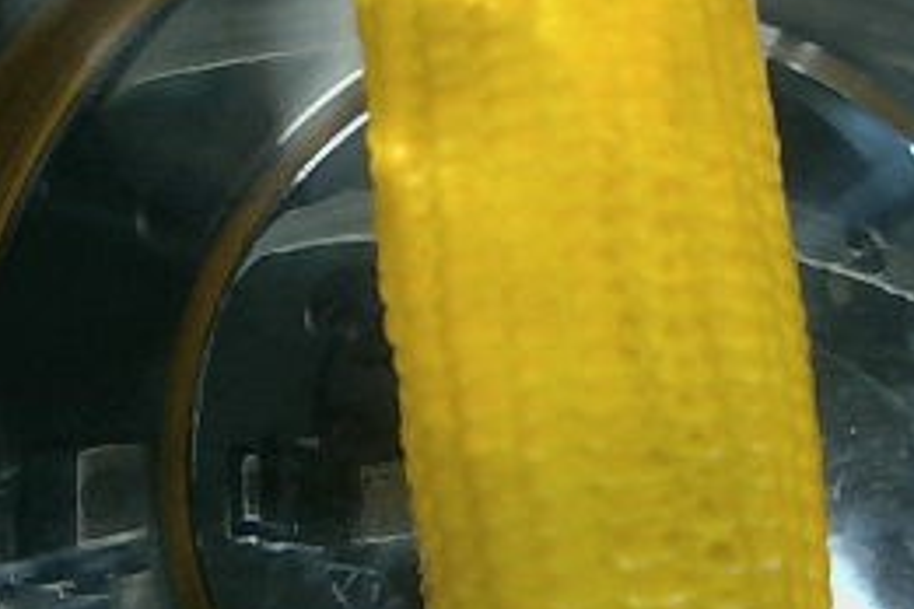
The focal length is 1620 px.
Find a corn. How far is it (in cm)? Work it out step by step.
Location: (579, 201)
Edge pixels: (402, 378), (804, 322)
Apparent size = √((804 - 402)² + (378 - 322)²) = 406 px
Actual size ≈ 4.7 cm
Depth = focal length · actual size / apparent size = 1620 · 4.7 / 406 = 18.8 cm
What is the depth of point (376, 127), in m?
0.194
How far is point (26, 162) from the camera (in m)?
0.214
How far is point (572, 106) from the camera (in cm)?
18.3
